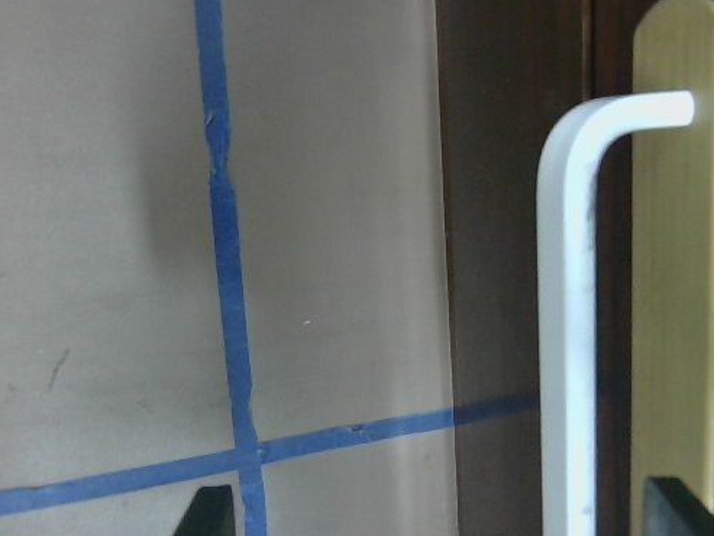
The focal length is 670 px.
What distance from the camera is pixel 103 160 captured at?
263mm

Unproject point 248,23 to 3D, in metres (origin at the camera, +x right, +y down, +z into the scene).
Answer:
(-0.043, -0.097, 0.267)

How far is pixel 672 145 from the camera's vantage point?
15.2 centimetres

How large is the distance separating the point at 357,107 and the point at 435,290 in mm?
90

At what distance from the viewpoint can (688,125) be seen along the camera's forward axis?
14.7 centimetres

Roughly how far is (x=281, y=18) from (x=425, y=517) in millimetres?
240

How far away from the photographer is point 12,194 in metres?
0.257

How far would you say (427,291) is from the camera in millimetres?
309

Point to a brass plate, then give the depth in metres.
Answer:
(682, 270), 0.154 metres

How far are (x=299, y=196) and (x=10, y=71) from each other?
11.6cm

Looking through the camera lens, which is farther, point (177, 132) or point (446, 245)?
point (446, 245)

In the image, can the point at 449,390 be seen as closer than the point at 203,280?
No

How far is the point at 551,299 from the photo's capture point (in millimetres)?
162

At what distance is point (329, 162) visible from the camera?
286mm

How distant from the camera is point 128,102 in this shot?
261 millimetres

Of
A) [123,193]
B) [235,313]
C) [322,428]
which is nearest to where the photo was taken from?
[123,193]

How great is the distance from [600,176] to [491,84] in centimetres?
7.7

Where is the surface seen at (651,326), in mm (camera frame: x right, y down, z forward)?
(74, 15, 167)
